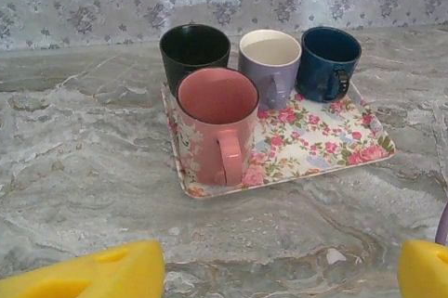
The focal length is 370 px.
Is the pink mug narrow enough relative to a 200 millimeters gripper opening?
Yes
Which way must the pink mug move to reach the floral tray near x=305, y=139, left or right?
Right
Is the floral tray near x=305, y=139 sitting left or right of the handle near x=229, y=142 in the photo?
Right
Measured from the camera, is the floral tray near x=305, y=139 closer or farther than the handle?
Farther
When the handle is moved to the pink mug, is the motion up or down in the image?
Up
